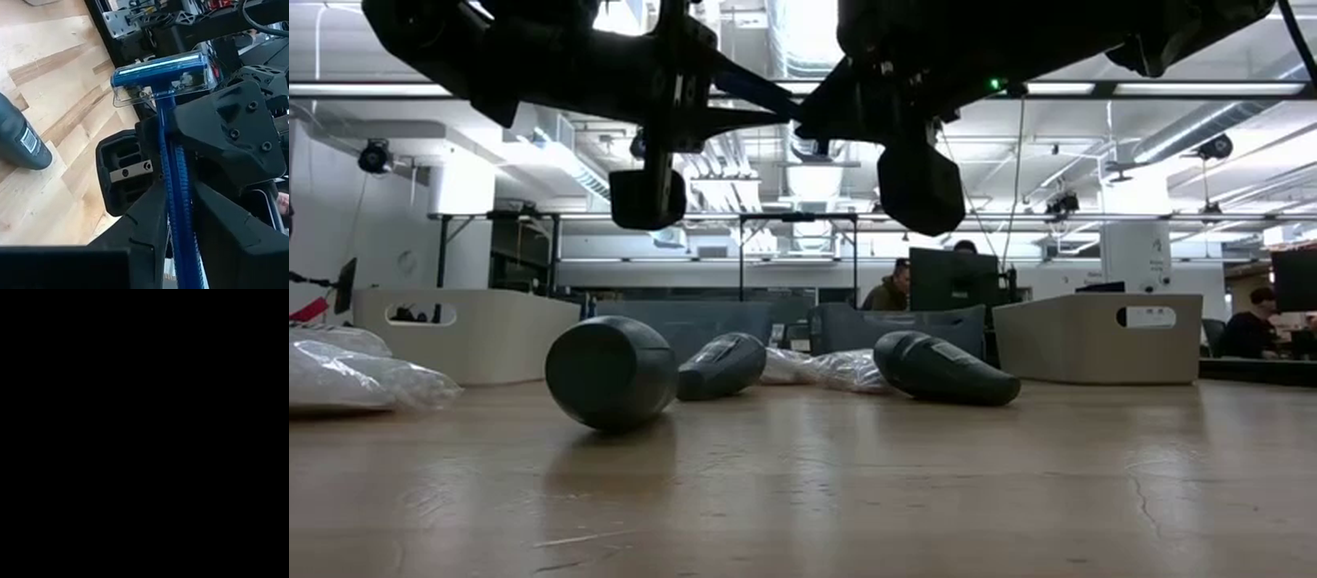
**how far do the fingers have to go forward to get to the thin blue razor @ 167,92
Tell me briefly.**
The thin blue razor @ 167,92 is 0.008 meters ahead.

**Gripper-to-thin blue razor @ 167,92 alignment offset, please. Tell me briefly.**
That's 0.005 meters to the left and 0.040 meters up.

